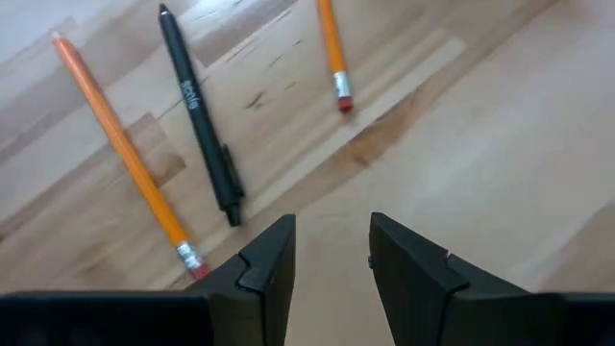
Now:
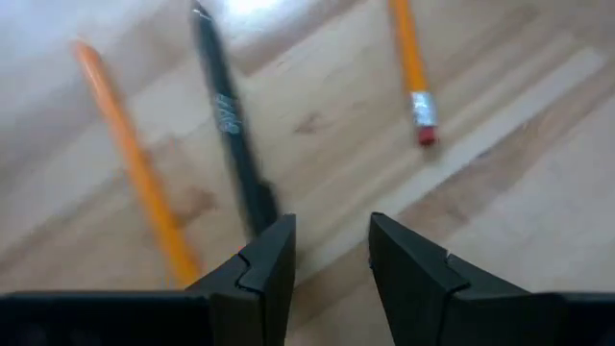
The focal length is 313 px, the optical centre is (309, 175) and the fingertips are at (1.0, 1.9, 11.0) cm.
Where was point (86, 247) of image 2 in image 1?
[82, 206]
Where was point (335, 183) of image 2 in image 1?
[276, 144]
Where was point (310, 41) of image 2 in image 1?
[257, 36]
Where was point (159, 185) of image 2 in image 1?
[139, 154]
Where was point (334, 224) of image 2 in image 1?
[273, 175]
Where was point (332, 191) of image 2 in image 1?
[273, 150]
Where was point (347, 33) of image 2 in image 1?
[285, 29]
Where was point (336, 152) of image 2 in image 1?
[277, 121]
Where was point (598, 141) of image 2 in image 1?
[457, 105]
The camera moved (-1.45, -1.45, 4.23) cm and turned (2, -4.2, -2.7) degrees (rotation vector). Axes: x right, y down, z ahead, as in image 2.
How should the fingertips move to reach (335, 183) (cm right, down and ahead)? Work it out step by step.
Same point in image 1: (276, 144)
Lens distortion: small
Corrected for the turn = (276, 144) rotated by (-2, 4.2, 2.7) degrees = (300, 154)
Shift in x = 300 − 335 = -35 px
Pixels from centre = 300 − 309 = -9 px
Depth = (focal length × move right − pixels from centre × move ahead) / shift = (313 × (-1.45) − (-9) × 4.23) / (-35) = (-453.85 − (-38.07)) / (-35) = -415.78 / (-35) = 11.9 cm
Right of the camera = (x − centre x) × depth / focal length = (335 − 309) × 11.9 / 313 = 1.0 cm
Down from the camera = (y − centre y) × depth / focal length = (183 − 175) × 11.9 / 313 = 0.3 cm
From the fingertips = (right, down, depth) − fingertips = (1.0, 0.3, 11.9) − (1.0, 1.9, 11.0) = (0.0, -1.6, 0.9) cm
Between the fingers? maybe
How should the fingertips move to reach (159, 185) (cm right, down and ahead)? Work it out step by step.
Same point in image 1: (139, 154)
Lens distortion: small
Corrected for the turn = (139, 154) rotated by (-2, 4.2, 2.7) degrees = (169, 158)
Shift in y = 158 − 185 = -27 px
Pixels from centre = 158 − 175 = -17 px
Depth = (focal length × move down − pixels from centre × move ahead) / shift = (313 × (-1.45) − (-17) × 4.23) / (-27) = (-453.85 − (-71.91)) / (-27) = -381.94 / (-27) = 14.1 cm
Right of the camera ≈ -6.9 cm
Down from the camera ≈ 0.5 cm
From the fingertips = (right, down, depth) − fingertips = (-6.9, 0.5, 14.1) − (1.0, 1.9, 11.0) = (-7.9, -1.4, 3.1) cm
Between the fingers? no
